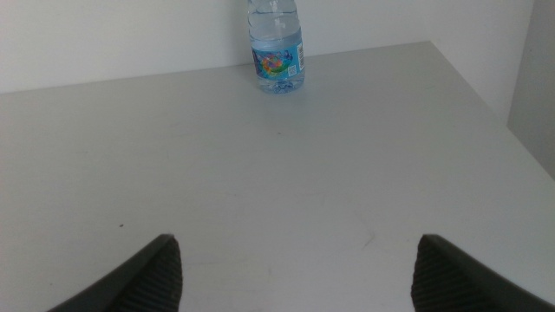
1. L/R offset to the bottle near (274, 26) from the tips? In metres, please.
Around 0.012 meters to the left.
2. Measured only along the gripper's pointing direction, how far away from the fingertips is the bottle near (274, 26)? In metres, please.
0.396 meters ahead.
